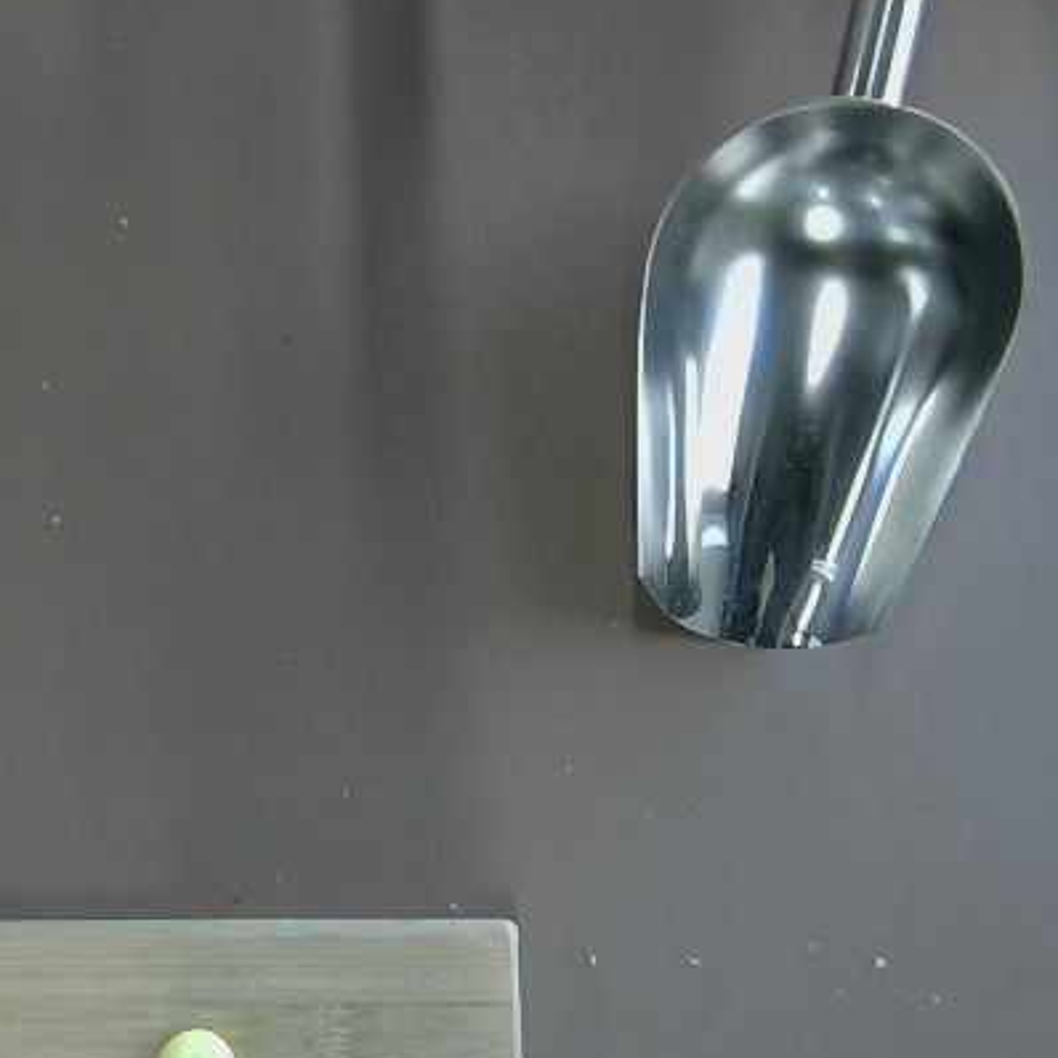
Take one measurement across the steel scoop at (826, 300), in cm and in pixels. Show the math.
Physical span ≈ 16.7 cm
Endpoints: (715, 636), (916, 33)
Apparent span = √((916 − 715)² + (636 − 33)²) = 636 px
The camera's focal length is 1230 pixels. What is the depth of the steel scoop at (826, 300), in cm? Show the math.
Depth = focal length × physical span ÷ apparent span = 1230 × 16.7 ÷ 636 = 32.3 cm
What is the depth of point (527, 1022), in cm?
35.9
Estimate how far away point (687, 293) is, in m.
0.334
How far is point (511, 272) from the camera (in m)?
0.374
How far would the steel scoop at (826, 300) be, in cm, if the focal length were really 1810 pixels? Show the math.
Depth = focal length × physical span ÷ apparent span = 1810 × 16.7 ÷ 636 = 47.5 cm
